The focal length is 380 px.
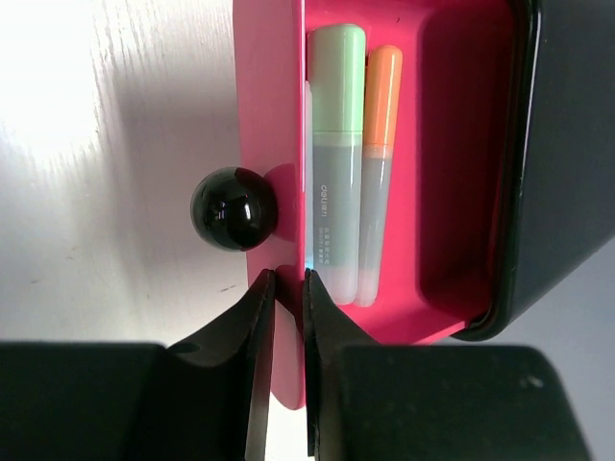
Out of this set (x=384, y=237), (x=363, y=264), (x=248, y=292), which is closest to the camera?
(x=248, y=292)

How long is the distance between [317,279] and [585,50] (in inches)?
7.59

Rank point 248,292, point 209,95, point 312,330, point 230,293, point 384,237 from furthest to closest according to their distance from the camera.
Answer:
point 230,293
point 209,95
point 384,237
point 248,292
point 312,330

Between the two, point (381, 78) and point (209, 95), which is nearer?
point (381, 78)

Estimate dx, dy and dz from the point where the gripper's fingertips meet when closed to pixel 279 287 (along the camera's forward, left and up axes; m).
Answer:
(0.000, 0.005, -0.004)

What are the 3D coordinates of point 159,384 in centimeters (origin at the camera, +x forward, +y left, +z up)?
(3.9, 1.5, -1.5)

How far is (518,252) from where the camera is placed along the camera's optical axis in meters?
0.200

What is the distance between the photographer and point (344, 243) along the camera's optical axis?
0.557 ft

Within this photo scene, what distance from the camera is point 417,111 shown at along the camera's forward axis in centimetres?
20.9

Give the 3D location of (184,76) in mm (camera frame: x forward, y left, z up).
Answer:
(249, 82, 106)

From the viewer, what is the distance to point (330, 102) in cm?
15.3

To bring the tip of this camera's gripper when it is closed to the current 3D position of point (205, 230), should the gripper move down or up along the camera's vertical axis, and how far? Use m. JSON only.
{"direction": "up", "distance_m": 0.018}

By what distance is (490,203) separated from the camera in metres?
0.241

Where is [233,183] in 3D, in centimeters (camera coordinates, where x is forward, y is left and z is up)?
(13.4, 2.7, 1.9)

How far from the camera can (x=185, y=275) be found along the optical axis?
28.2cm

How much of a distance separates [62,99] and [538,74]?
0.248 m

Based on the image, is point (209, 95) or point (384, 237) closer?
point (384, 237)

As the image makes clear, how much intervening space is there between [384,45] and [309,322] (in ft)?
0.441

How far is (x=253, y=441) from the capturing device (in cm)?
8.1

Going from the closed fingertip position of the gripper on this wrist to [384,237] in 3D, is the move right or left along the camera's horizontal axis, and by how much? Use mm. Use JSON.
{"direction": "right", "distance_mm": 50}

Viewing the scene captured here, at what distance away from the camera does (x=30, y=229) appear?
0.216 m

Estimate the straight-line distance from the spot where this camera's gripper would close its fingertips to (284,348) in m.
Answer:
0.029

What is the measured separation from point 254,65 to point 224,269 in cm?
18.8

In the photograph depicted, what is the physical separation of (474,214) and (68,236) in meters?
0.257

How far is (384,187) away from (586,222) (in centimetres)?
17.1

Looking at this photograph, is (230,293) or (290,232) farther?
(230,293)

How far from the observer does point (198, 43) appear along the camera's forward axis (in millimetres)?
249
